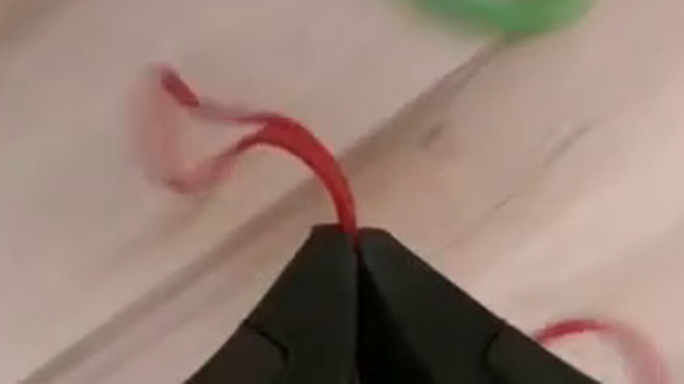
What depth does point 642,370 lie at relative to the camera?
0.213m

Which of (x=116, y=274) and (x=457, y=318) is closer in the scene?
(x=457, y=318)

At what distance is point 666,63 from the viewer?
0.203 metres

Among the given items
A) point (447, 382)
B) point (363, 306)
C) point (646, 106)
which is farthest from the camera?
point (646, 106)

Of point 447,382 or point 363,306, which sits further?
point 363,306

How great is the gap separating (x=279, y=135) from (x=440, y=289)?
0.109 meters

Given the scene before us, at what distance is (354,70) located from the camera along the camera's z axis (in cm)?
18.9

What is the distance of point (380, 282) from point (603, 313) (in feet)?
0.456

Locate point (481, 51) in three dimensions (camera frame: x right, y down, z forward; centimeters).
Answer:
(3.4, -3.5, 19.4)

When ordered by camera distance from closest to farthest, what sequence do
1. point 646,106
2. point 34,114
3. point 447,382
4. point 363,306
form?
point 447,382
point 363,306
point 34,114
point 646,106

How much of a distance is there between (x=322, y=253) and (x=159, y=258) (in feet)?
0.334

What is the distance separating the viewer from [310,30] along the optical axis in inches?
7.33

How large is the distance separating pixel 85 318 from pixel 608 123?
0.139 meters

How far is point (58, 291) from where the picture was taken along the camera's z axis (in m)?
0.185

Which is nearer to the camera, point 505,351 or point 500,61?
point 505,351

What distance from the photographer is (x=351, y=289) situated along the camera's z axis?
8.5 centimetres

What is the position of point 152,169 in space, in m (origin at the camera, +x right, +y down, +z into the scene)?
(-0.046, -0.006, 0.184)

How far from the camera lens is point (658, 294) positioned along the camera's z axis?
0.692 ft

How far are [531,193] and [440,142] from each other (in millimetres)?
27

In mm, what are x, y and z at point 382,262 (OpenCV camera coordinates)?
(5, 8, 93)

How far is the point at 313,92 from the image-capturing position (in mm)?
188

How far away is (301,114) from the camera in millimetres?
189
